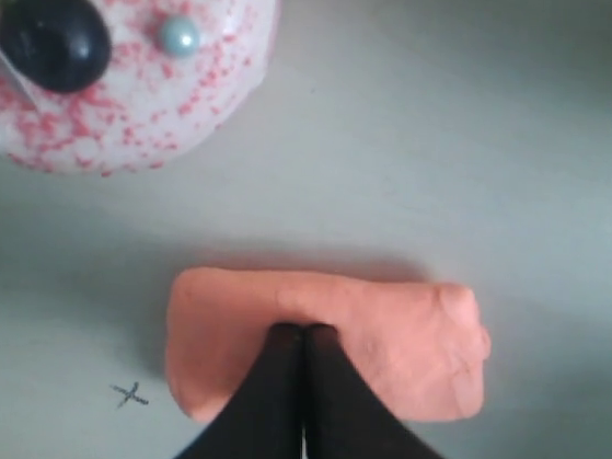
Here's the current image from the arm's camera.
Range to the spot at pixel x=604, y=220 in centimetres?
Answer: 12.5 cm or so.
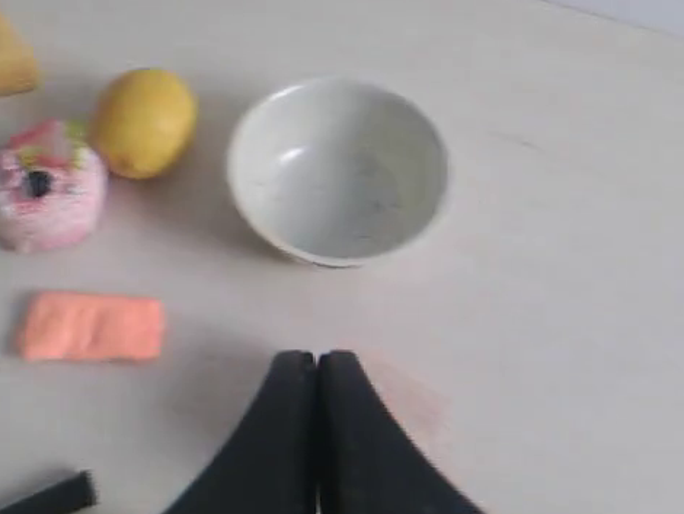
Range to the spot at pixel x=242, y=259 in centimetres?
Answer: 43.2 cm or so.
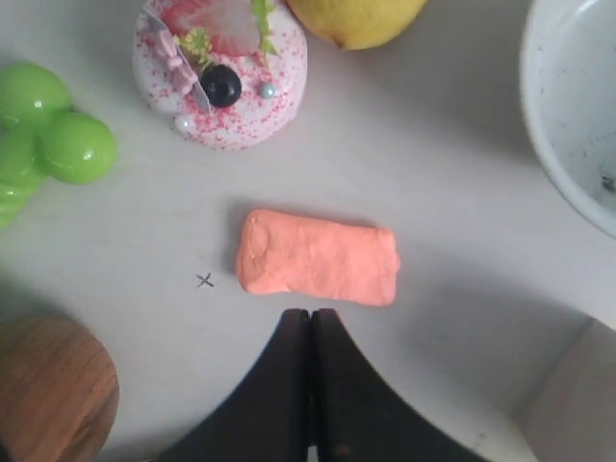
Range to the spot at pixel x=416, y=426 in centimetres?
Answer: 6.9 cm or so.
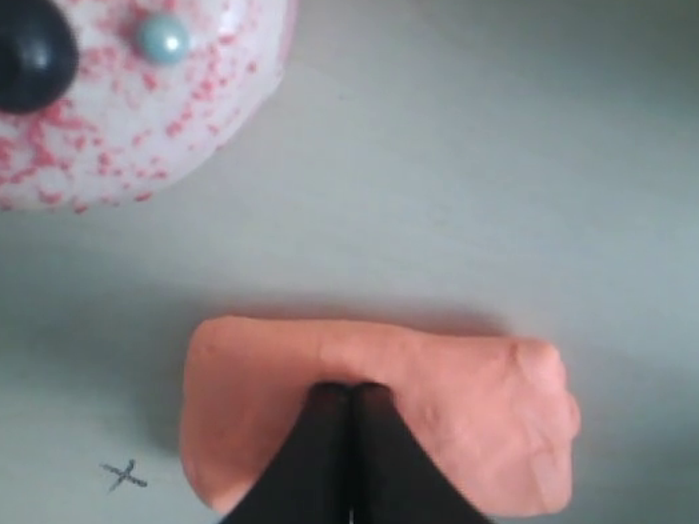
Range to the spot at pixel x=563, y=188 in centimetres?
Answer: 12.0 cm or so.
